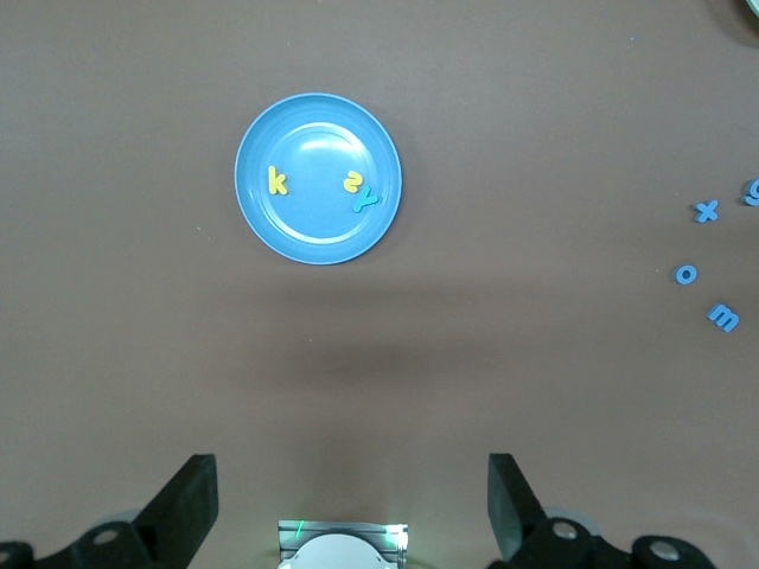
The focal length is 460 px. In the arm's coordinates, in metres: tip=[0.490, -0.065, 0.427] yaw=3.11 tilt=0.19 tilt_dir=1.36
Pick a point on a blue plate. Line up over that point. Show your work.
Blue plate: at (317, 166)
Going straight down, the gripper lands at: (386, 244)
Offset right in the picture ≈ -0.081 m
Offset up in the picture ≈ 0.096 m
Picture right, in the arm's axes = (cos(yaw), sin(yaw)) = (cos(3.11), sin(3.11)) = (-1.000, 0.032)
Picture up, in the arm's axes = (-sin(yaw), cos(yaw)) = (-0.032, -1.000)
Move = offset right × picture right + offset up × picture up = -0.081 × (-1.000, 0.032) + 0.096 × (-0.032, -1.000) = (0.078, -0.099) m
Goal = tip + move = (0.490, -0.065) + (0.078, -0.099) = (0.568, -0.164) m
Length of the move = √(0.078² + (-0.099)²) = 0.126 m
Lined up before moving (within 0.02 m)? 0.126 ≥ 0.02, so no
